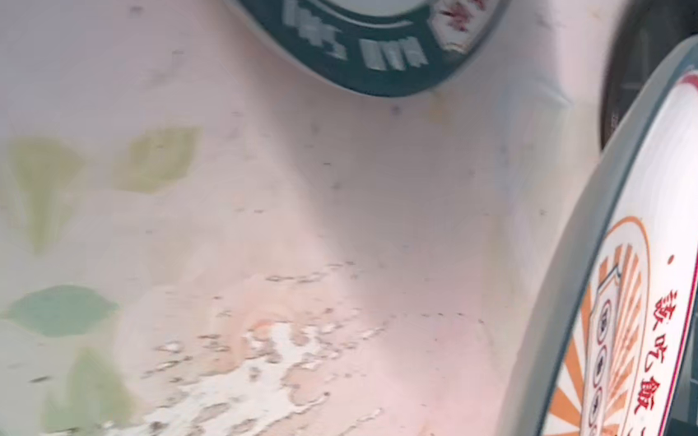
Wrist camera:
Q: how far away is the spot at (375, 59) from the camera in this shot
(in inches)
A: Roughly 9.3 inches
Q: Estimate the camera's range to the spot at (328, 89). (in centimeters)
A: Roughly 24.3 centimeters
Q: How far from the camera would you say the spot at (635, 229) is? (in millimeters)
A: Roughly 145 millimeters
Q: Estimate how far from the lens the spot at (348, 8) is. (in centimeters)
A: Roughly 23.5 centimeters
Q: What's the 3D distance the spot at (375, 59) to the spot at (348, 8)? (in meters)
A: Roughly 0.018 meters
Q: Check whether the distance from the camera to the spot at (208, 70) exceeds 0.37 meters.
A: No
